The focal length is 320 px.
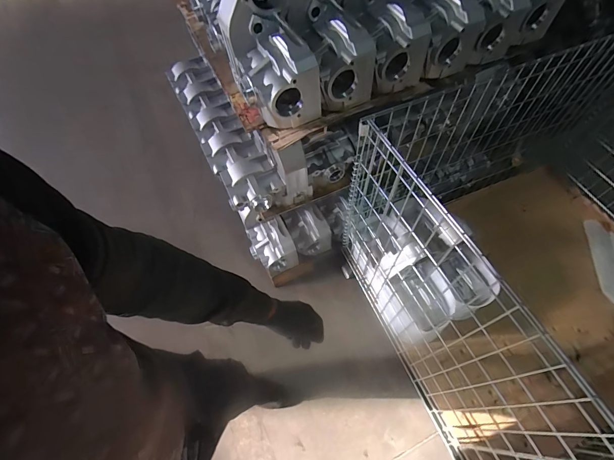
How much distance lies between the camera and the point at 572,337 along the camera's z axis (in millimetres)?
1199

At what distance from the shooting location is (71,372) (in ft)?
0.662

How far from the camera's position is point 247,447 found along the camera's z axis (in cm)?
116.3

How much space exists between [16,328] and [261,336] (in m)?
1.228

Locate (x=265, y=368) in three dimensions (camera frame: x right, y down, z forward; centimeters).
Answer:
(-16.1, 54.5, 126.7)

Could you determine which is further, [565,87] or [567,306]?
[567,306]

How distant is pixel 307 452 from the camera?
1165 millimetres

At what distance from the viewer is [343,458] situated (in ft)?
3.759

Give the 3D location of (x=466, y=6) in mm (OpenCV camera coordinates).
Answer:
(404, -567, 820)

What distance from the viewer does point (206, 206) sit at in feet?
6.058

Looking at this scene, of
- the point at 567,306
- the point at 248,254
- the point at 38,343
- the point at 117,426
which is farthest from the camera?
the point at 248,254

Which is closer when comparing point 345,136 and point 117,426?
point 117,426

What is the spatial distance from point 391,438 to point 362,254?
26.42 inches

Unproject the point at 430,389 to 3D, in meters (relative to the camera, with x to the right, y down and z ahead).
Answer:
(0.424, 0.546, 1.106)

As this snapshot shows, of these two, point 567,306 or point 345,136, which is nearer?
point 345,136

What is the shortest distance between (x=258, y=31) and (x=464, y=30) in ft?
1.718

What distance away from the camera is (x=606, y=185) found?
4.469 ft

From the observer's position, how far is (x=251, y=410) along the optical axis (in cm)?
122.2

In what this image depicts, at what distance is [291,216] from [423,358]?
743 mm

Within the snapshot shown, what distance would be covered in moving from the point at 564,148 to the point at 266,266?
4.506 feet

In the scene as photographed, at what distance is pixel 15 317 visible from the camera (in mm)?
177

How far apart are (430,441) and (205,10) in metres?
1.641

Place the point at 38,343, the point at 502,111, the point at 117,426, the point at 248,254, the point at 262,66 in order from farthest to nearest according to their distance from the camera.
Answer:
1. the point at 248,254
2. the point at 502,111
3. the point at 262,66
4. the point at 117,426
5. the point at 38,343
